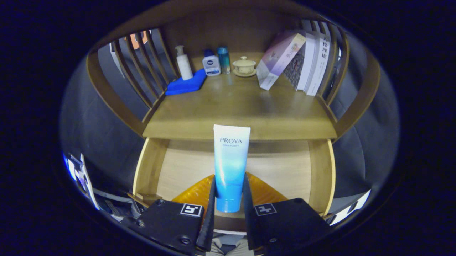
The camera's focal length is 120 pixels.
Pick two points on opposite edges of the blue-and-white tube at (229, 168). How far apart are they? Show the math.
Real span ≈ 3.5 cm
Opposite edges: (214, 168), (245, 170)
Span in the image = √((245 − 214)² + (170 − 168)²) = 31 px
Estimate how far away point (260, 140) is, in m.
0.22
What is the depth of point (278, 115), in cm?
25.0
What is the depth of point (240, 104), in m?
0.28
